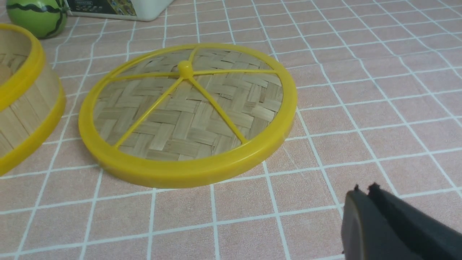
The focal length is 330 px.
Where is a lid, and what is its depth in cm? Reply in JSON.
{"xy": [187, 116], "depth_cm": 31.4}
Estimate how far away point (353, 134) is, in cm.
31.6
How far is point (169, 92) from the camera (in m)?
0.34
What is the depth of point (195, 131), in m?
0.30
